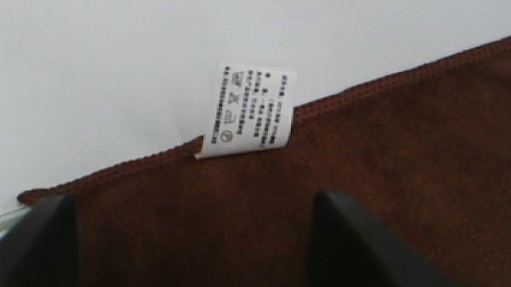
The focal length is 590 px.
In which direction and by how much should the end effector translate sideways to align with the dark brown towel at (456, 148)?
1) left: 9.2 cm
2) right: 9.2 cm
2
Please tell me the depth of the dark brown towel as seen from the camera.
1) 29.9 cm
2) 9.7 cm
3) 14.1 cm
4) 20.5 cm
4
